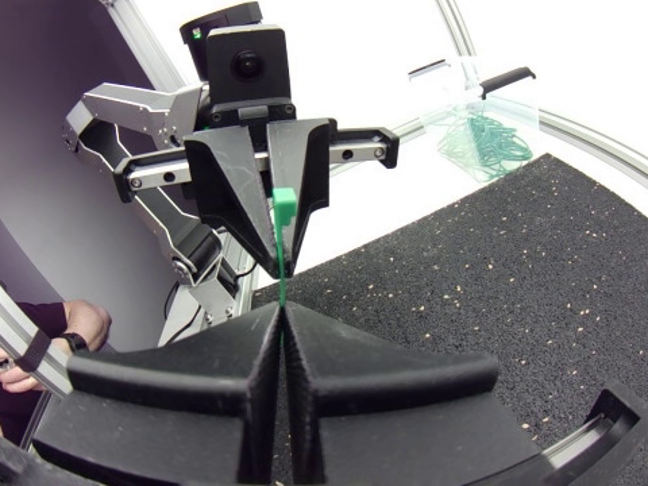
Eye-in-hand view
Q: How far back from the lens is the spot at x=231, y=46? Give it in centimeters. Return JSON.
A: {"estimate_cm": 13.6}
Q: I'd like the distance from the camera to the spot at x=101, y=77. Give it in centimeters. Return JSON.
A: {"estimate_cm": 167.5}
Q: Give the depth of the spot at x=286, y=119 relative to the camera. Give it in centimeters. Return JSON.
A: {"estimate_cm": 15.8}
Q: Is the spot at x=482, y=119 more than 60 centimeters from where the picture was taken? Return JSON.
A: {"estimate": false}
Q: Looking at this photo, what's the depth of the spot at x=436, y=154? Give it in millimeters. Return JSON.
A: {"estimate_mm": 633}
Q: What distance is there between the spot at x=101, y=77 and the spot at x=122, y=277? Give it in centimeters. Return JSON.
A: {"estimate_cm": 165.0}
